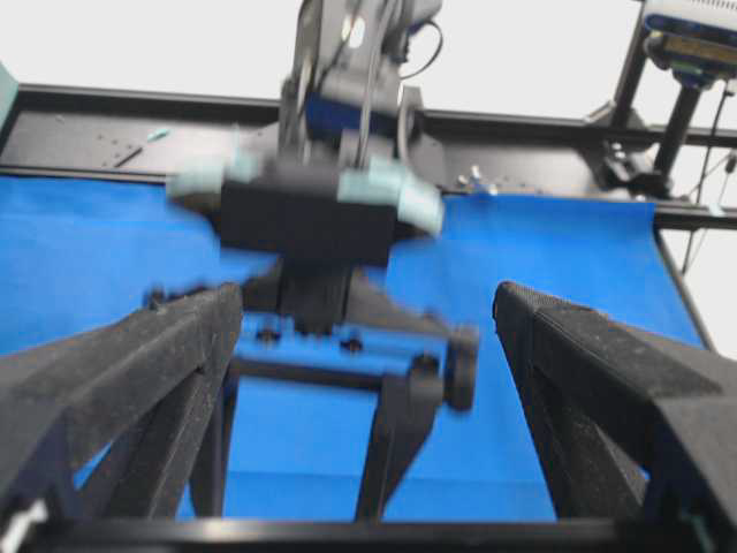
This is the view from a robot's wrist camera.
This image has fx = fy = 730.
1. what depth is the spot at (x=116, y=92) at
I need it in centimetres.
It's about 84.0 centimetres away.
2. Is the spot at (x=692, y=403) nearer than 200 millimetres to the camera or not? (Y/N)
Y.
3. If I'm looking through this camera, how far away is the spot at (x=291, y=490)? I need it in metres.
The depth is 0.484 metres.
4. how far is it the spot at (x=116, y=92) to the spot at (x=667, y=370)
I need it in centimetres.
roughly 83.3 centimetres
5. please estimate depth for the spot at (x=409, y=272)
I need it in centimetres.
Looks like 65.2 centimetres.
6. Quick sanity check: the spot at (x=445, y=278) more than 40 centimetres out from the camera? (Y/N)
Y.
